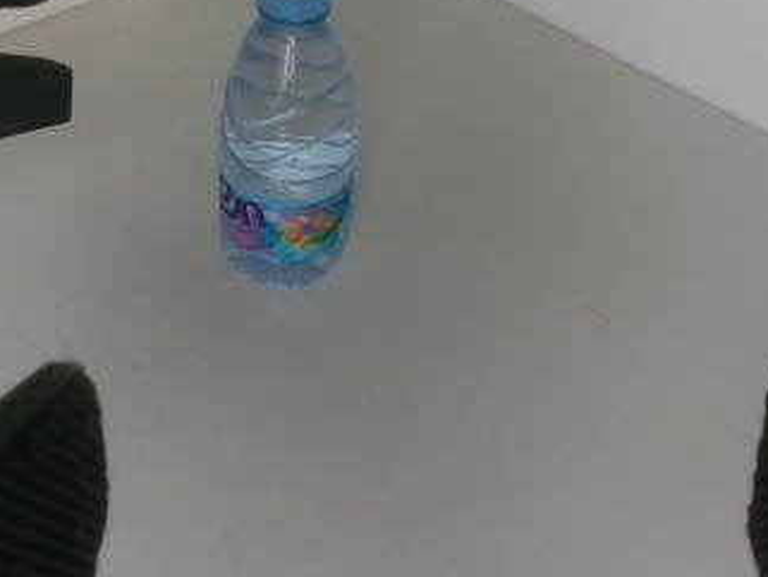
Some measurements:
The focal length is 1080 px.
- How big is the sideways gap from the hand to the bottle, and which way?
1: left 4 centimeters
2: right 4 centimeters
- 1
- Going 15 centimeters along the direction the fingers point: short of the bottle still?
1: Yes
2: No
- 1
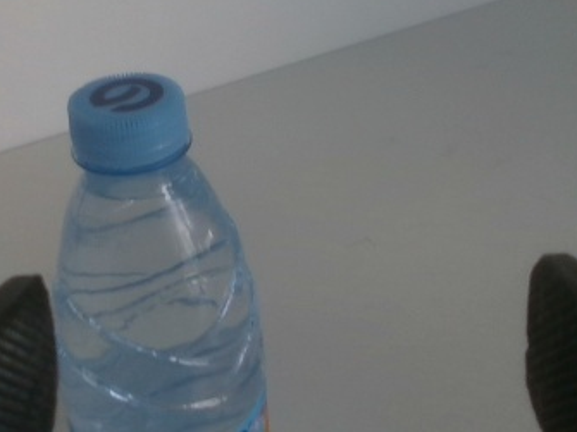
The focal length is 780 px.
- How big is the sideways gap from the hand to the bottle at column 150, row 303, and which way?
1: right 4 centimeters
2: left 4 centimeters
- 2
- Going 5.2 centimeters along the direction the fingers point: short of the bottle at column 150, row 303 still?
1: Yes
2: No
- 1
